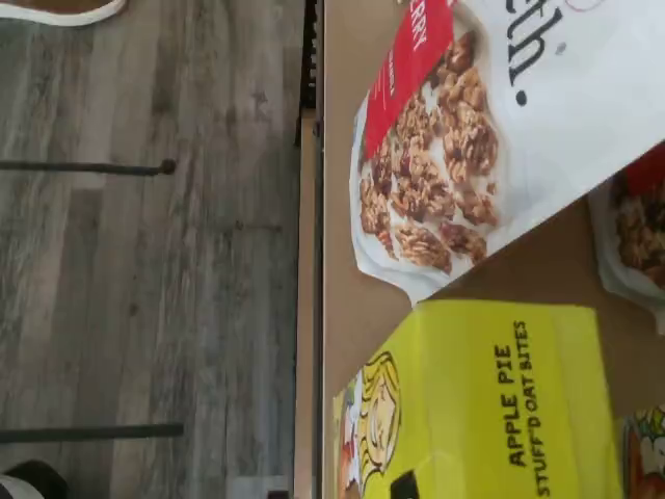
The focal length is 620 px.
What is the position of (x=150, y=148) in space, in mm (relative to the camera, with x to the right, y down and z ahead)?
(-354, -208, 1163)

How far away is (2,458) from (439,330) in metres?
0.987

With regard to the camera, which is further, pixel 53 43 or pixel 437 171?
pixel 53 43

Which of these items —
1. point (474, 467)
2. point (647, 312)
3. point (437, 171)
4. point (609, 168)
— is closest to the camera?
point (474, 467)

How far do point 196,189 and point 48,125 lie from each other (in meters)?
0.304

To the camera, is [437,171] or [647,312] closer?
[437,171]

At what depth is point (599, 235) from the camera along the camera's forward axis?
1.102 feet

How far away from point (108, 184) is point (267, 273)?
33.1 cm

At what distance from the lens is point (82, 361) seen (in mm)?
1005

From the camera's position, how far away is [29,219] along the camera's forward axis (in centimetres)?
108.9

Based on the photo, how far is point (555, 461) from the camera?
0.477 ft

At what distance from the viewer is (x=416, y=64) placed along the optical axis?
0.252 metres

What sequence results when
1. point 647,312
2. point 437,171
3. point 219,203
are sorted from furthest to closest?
point 219,203, point 647,312, point 437,171

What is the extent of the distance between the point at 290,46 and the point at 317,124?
969 millimetres

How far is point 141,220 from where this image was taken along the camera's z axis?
1.105m

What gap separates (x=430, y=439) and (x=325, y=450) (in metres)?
0.154

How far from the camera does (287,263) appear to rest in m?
1.100

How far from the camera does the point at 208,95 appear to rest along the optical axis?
1.219 meters

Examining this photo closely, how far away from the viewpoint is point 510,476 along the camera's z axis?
14.3cm

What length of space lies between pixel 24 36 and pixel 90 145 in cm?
29.1

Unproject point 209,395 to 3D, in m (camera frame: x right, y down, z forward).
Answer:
(-0.211, 0.214, 1.001)

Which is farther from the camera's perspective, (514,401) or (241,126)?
(241,126)

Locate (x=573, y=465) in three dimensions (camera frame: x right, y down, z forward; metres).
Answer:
(0.054, 0.047, 0.146)
